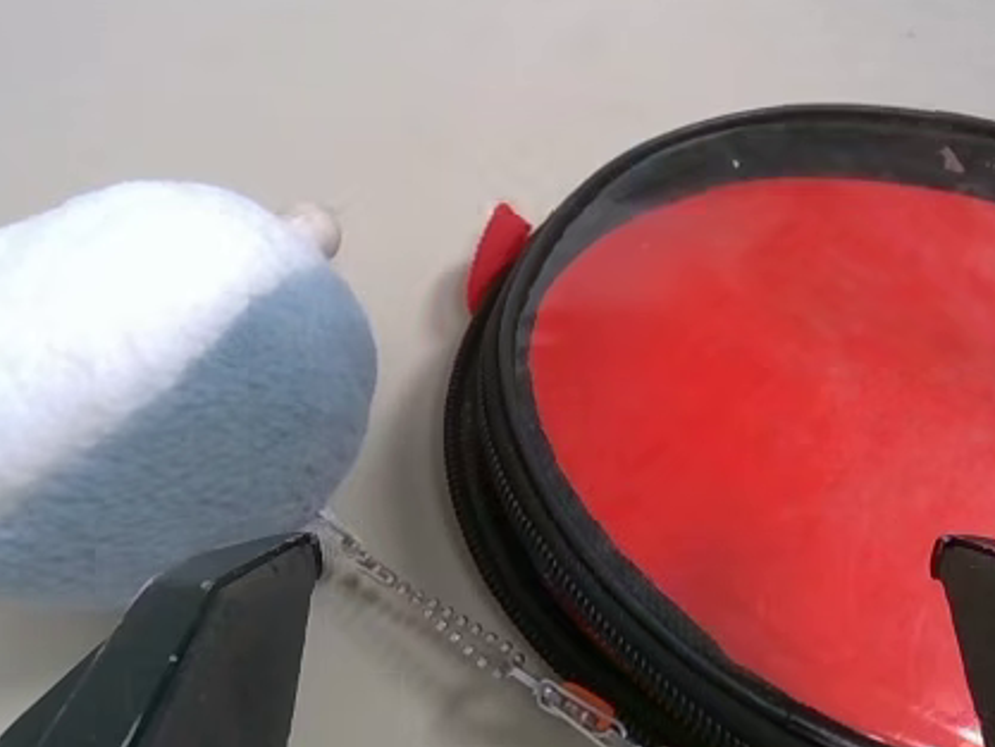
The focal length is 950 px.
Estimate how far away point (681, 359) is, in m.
0.19
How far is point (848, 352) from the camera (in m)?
0.20
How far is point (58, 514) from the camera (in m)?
0.13
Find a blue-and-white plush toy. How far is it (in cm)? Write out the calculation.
Pixel: (132, 387)
Endpoints: (41, 215), (98, 605)
Apparent size = sqrt((98 - 41)**2 + (605 - 215)**2) = 394 px
True size ~ 5.7 cm
Distance = focal length * true size / apparent size = 950 * 5.7 / 394 = 13.7 cm
